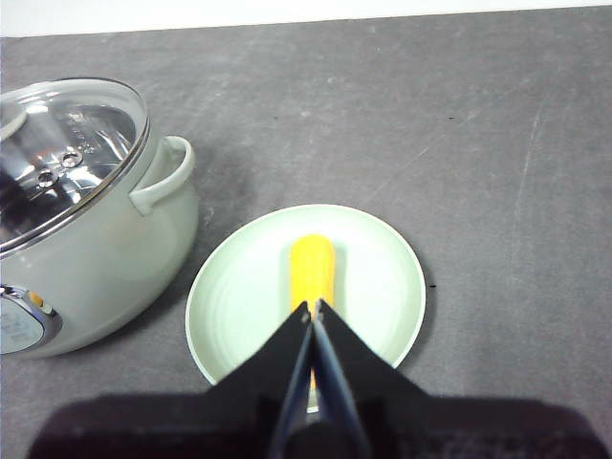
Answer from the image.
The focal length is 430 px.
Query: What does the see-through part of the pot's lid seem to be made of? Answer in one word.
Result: Glass
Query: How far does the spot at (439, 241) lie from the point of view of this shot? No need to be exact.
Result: Approx. 40 cm
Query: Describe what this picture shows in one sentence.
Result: A dark gripper reaches toward a yellow, elongated object on a pale green plate, with a covered pot to the left on a dark gray surface.
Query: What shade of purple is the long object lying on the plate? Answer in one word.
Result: Yellow
